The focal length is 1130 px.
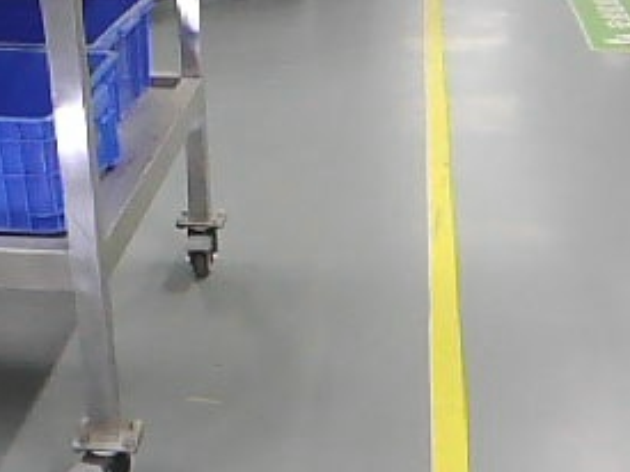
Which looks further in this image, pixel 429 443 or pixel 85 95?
pixel 429 443

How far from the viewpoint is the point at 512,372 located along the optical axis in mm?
1918

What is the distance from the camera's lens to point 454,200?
257.5 centimetres

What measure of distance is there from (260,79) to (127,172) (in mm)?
1691

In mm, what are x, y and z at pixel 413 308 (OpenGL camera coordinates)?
(183, -135, -2116)

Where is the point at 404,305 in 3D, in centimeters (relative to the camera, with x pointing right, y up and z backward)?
(16.7, -13.1, -212.5)

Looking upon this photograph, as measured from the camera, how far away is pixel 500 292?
2183 mm

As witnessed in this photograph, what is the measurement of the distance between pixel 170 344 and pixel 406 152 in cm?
104.3

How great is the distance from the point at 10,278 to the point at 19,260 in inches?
1.28

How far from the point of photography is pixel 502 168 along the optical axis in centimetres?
274.4

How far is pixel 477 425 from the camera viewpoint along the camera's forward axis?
1.77 m

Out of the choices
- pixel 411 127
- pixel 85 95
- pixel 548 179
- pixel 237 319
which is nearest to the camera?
pixel 85 95

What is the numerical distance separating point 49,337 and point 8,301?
177 mm

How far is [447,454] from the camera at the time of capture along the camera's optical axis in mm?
1702

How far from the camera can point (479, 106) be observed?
10.333 feet

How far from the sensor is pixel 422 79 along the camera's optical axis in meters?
3.35

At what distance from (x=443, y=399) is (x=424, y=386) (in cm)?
4.8

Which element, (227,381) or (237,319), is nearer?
(227,381)

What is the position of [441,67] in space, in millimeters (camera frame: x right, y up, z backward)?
(378, 506, -3466)

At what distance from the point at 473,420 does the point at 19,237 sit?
75.6 cm

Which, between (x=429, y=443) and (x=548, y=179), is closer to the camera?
(x=429, y=443)

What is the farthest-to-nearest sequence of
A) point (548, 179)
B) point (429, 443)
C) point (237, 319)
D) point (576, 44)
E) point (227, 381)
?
1. point (576, 44)
2. point (548, 179)
3. point (237, 319)
4. point (227, 381)
5. point (429, 443)

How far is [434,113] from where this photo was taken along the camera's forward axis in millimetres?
3092
